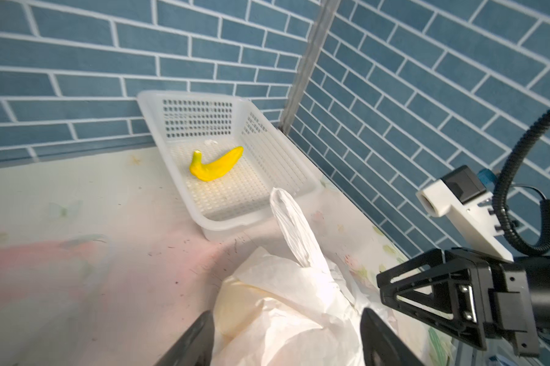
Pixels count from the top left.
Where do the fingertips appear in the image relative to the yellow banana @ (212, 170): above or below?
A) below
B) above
A) below
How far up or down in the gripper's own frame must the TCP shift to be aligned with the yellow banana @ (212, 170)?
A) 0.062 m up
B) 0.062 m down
B) 0.062 m down
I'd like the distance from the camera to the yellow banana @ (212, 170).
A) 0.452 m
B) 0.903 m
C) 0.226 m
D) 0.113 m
A) 0.452 m
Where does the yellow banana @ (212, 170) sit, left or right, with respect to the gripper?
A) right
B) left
B) left
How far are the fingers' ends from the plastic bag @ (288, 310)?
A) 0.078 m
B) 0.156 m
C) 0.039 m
B) 0.156 m
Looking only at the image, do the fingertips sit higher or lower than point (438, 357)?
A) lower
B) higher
B) higher
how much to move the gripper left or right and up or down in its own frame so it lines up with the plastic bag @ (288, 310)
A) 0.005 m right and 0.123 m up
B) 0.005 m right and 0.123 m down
B) 0.005 m right and 0.123 m down
